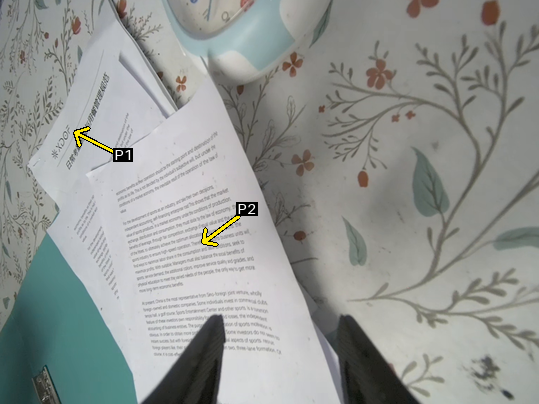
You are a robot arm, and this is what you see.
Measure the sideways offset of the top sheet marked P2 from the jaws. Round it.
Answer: 6 cm left
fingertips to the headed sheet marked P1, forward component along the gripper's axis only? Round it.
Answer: ~19 cm
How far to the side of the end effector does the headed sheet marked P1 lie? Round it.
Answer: 21 cm left
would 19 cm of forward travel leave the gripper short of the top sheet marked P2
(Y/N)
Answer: N
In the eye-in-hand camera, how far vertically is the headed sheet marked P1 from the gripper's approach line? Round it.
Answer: 3 cm up
